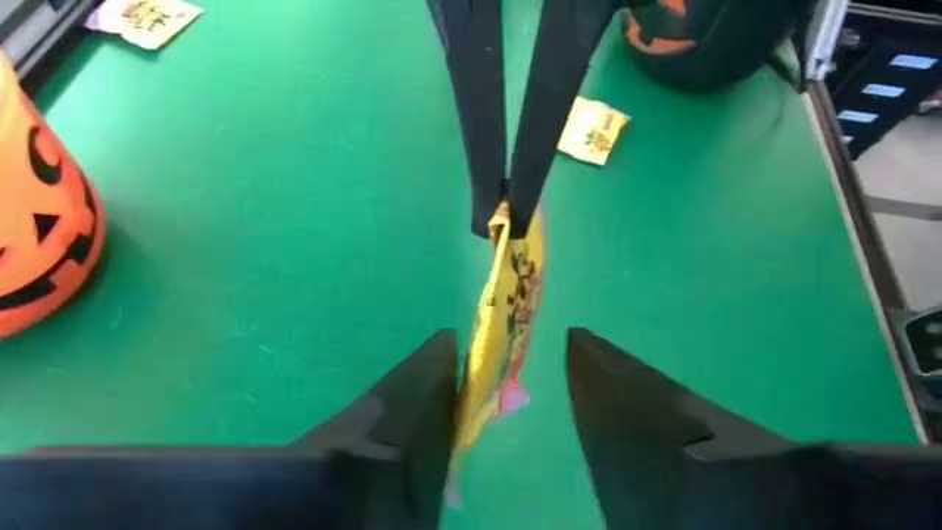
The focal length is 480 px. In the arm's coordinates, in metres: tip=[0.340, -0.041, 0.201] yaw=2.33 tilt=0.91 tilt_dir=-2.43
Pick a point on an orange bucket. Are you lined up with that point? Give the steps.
Orange bucket: at (50, 203)
Spot straight below the gripper: (518, 352)
Error right in the picture ≈ -0.243 m
Error up in the picture ≈ 0.129 m
Picture right, in the arm's axes = (cos(yaw), sin(yaw)) = (cos(2.33), sin(2.33)) = (-0.688, 0.725)
Picture up, in the arm's axes = (-sin(yaw), cos(yaw)) = (-0.725, -0.688)
Move = error right * picture right + error up * picture up = -0.243 * (-0.688, 0.725) + 0.129 * (-0.725, -0.688) = (0.074, -0.265) m
Target = tip + move = (0.340, -0.041) + (0.074, -0.265) = (0.414, -0.306) m
Distance to move = sqrt(0.074^2 + (-0.265)^2) = 0.275 m
Lined up (within 0.02 m)? 0.275 >= 0.02, so no
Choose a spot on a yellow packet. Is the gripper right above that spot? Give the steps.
Yellow packet: at (596, 122)
Spot straight below the gripper: (518, 352)
Error right in the picture ≈ 0.113 m
Error up in the picture ≈ 0.304 m
Picture right, in the arm's axes = (cos(yaw), sin(yaw)) = (cos(2.33), sin(2.33)) = (-0.688, 0.725)
Picture up, in the arm's axes = (-sin(yaw), cos(yaw)) = (-0.725, -0.688)
Move = error right * picture right + error up * picture up = 0.113 * (-0.688, 0.725) + 0.304 * (-0.725, -0.688) = (-0.298, -0.127) m
Target = tip + move = (0.340, -0.041) + (-0.298, -0.127) = (0.042, -0.168) m
Distance to move = sqrt((-0.298)^2 + (-0.127)^2) = 0.324 m
Lined up (within 0.02 m)? 0.324 >= 0.02, so no
